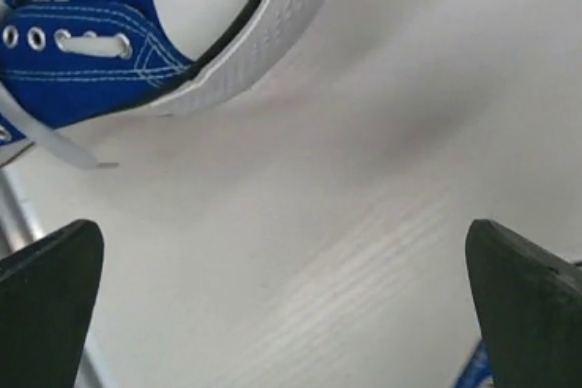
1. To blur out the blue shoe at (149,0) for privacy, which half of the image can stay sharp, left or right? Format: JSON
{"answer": "right"}
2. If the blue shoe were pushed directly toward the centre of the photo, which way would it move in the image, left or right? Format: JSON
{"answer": "right"}
